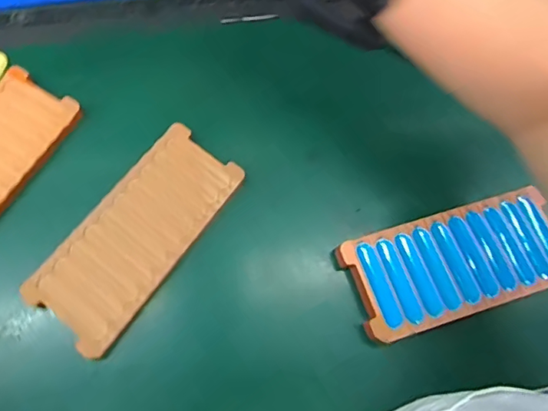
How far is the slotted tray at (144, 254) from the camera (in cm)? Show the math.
Edge pixels: (242, 169), (75, 348)
Real size ≈ 18.5 cm
Size in the image = sqrt((242 - 75)^2 + (348 - 169)^2) = 245 px
Focal length ≈ 470 px
Depth = focal length * real size / size in the image = 470 * 18.5 / 245 = 35.5 cm
